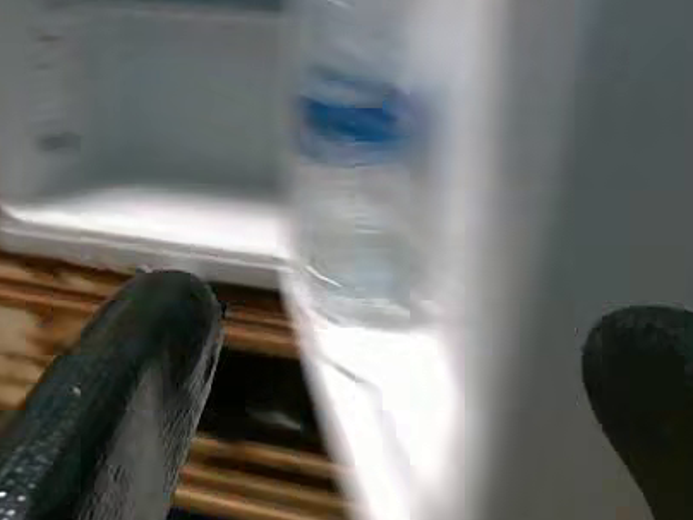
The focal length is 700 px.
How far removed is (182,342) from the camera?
0.283ft

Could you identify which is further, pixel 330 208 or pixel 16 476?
pixel 330 208

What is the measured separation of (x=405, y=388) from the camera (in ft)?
1.229

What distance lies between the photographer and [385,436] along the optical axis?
33.5 centimetres

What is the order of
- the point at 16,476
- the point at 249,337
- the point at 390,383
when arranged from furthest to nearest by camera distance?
the point at 249,337 → the point at 390,383 → the point at 16,476

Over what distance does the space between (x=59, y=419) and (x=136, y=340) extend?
1.4 cm

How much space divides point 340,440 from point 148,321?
0.271m

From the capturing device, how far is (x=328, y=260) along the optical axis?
1.377ft

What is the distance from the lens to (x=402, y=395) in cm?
36.8

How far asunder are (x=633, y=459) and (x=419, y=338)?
0.324m

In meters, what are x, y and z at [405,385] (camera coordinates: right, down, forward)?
(0.032, 0.068, 0.376)

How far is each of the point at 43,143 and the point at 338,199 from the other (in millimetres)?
403

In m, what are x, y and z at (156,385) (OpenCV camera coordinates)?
(-0.020, 0.014, 0.075)

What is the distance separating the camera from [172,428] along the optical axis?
0.083m

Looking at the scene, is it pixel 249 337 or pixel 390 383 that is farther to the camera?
pixel 249 337

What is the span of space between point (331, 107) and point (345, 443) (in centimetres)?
17.7

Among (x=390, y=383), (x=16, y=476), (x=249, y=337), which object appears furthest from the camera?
(x=249, y=337)

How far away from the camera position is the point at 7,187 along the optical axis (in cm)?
63.5

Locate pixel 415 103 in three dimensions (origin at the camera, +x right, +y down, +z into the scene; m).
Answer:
(0.038, -0.085, 0.383)

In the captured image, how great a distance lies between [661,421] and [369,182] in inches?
12.38

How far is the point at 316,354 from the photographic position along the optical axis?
1.331 feet

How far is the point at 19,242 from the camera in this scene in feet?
2.070
